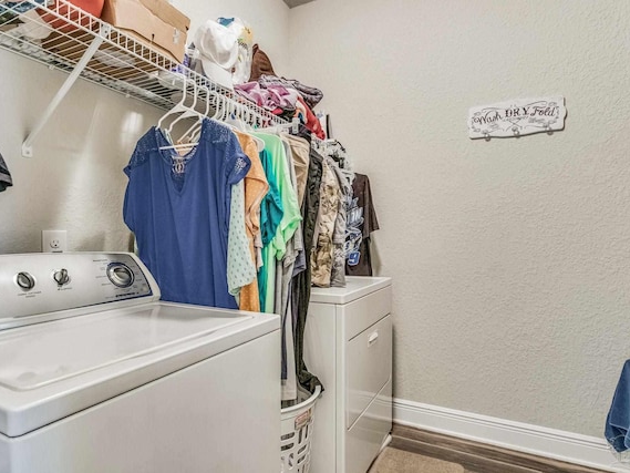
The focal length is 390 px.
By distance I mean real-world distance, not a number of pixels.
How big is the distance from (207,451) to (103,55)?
112 cm

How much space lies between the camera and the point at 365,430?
1.64m

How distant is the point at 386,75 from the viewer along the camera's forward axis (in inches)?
87.7

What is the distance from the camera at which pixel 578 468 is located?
1.77m

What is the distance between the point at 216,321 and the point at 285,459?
2.08ft

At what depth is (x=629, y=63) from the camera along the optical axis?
5.71 ft

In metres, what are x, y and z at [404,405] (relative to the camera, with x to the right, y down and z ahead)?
(0.50, 0.95, 2.16)

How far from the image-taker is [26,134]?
1155mm

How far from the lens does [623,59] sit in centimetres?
175

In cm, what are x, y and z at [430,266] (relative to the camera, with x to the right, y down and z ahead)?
(63, 16, 212)

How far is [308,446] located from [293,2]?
2517mm

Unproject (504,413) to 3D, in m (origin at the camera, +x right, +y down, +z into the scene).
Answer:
(0.96, 0.90, 1.95)

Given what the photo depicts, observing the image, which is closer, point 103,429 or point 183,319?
point 103,429

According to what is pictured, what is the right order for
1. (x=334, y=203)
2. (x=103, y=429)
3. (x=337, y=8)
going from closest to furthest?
(x=103, y=429) < (x=334, y=203) < (x=337, y=8)

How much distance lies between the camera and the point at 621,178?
1.75m

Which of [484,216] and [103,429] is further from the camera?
[484,216]

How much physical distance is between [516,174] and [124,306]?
184cm

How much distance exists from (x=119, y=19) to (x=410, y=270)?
1.74 meters

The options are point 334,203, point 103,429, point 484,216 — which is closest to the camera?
point 103,429

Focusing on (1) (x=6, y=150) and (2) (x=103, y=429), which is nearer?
(2) (x=103, y=429)

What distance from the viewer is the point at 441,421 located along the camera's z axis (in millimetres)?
2073

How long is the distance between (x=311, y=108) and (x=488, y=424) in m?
1.96

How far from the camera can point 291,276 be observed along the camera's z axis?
1.26m
